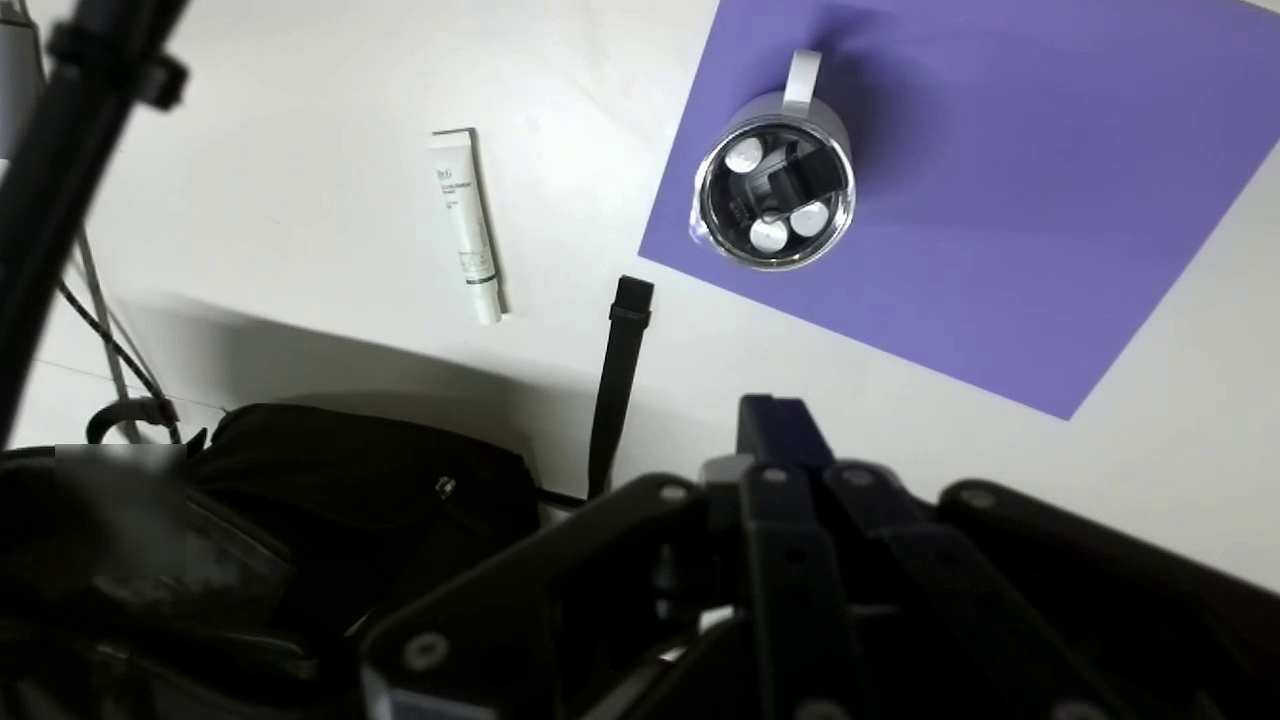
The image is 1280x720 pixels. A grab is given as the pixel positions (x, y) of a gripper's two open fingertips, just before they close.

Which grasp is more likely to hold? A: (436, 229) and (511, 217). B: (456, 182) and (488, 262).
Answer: A

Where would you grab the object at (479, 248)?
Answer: [[451, 236], [499, 228]]

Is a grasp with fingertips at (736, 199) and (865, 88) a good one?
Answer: No

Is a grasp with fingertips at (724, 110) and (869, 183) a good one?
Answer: Yes

